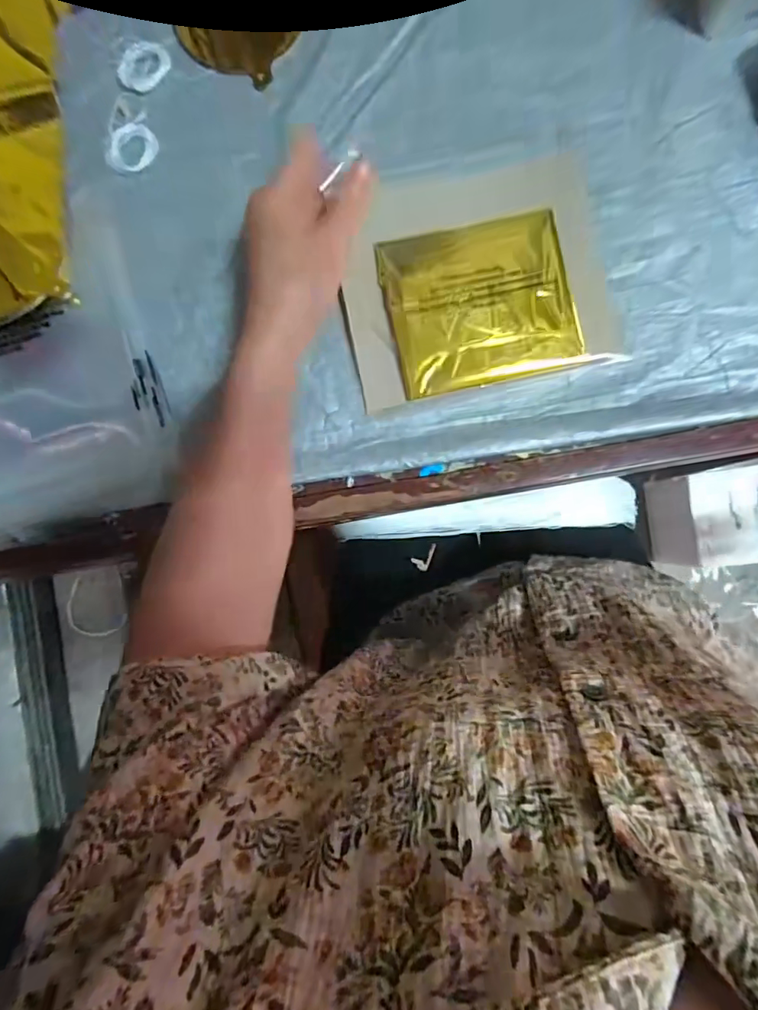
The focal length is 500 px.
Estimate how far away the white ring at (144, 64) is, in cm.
40.4
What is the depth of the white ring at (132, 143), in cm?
40.0
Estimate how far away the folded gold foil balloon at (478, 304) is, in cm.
36.7
